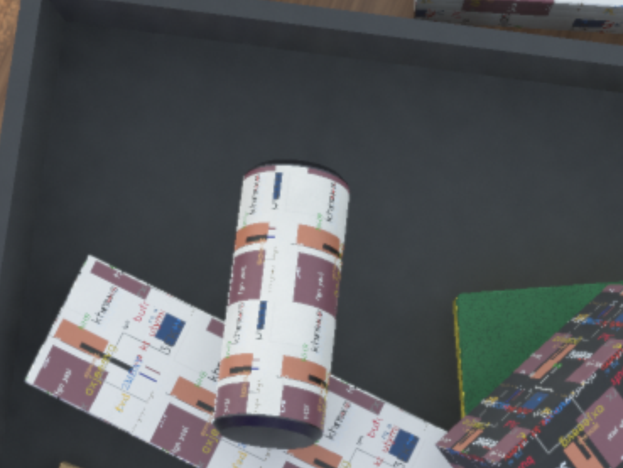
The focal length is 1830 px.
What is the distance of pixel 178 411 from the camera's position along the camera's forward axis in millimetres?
903

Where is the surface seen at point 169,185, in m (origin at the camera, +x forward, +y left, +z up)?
(0.986, 0.076, 0.026)

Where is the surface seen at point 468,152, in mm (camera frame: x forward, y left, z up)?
(984, -85, 44)

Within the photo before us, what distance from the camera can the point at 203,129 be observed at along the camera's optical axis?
0.989 metres

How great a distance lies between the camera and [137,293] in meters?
0.909

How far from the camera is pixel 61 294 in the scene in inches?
38.67

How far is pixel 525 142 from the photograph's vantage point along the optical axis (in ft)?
3.227

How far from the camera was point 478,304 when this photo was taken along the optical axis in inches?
36.99

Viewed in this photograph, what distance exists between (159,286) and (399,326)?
0.426 ft

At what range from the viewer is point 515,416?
0.851m

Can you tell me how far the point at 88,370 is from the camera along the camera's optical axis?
2.972 feet

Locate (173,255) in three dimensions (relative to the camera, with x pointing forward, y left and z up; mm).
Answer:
(983, 74, -12)

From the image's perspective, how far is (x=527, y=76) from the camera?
0.976 meters
